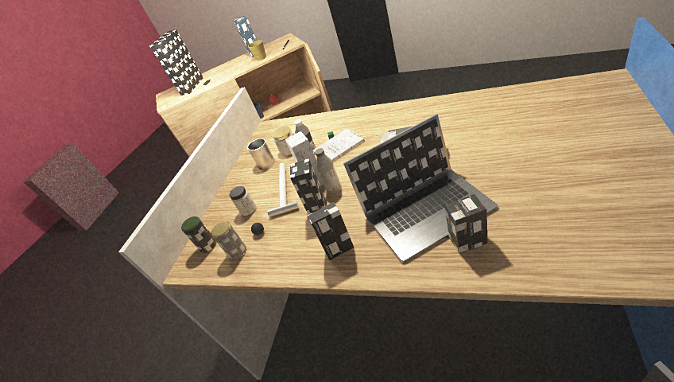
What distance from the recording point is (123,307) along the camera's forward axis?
233.5cm

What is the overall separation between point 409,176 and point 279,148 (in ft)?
2.046

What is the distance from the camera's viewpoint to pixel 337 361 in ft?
5.558

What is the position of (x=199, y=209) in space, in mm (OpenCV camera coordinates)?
(-529, 72, 1414)

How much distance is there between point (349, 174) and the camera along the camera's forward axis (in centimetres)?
109.2

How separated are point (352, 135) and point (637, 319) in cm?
129.5

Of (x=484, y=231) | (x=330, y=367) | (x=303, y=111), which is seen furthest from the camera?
(x=303, y=111)

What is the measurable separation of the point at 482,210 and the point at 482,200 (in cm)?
19.6

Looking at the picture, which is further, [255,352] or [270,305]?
[270,305]

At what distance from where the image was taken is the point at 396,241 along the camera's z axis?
1.062 metres

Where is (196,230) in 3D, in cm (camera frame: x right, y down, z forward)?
(-46.1, 12.9, 121.0)

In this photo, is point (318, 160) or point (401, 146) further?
point (318, 160)

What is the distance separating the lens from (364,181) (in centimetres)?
111.8

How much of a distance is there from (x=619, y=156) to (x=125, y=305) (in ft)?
8.670

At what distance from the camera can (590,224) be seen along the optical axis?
3.083 feet

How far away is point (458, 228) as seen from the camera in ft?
3.017

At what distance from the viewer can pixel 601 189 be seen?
39.67 inches

